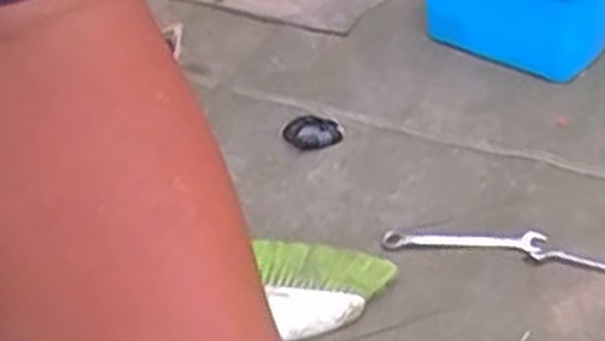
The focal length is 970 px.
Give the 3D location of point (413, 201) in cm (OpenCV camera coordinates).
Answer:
(18.0, 5.0, 156.1)

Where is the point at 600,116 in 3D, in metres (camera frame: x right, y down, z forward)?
(0.537, -0.097, 1.702)

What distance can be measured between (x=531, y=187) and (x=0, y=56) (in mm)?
1358

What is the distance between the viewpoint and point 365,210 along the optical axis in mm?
1542

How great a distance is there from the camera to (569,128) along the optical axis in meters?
1.69

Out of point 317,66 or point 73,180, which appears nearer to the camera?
point 73,180

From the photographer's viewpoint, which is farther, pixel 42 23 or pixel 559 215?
pixel 559 215

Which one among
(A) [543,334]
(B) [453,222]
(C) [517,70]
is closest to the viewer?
(A) [543,334]

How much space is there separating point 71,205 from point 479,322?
1146 millimetres

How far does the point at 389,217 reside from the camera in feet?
4.99

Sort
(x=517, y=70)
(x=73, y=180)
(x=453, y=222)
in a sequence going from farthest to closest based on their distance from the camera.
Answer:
(x=517, y=70) → (x=453, y=222) → (x=73, y=180)

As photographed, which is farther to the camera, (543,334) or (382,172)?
(382,172)

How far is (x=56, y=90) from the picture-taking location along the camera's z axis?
0.29 meters

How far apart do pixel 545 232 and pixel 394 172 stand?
0.29 m

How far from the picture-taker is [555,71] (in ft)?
5.91

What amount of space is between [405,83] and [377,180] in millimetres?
345

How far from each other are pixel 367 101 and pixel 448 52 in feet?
0.68

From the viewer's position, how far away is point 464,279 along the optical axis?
4.711 ft

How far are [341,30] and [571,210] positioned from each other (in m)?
0.69

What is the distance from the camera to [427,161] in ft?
5.43

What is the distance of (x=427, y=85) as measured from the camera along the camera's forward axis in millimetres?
1849

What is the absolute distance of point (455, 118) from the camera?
174.9 centimetres

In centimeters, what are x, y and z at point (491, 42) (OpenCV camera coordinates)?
(36.6, -24.8, 185.0)
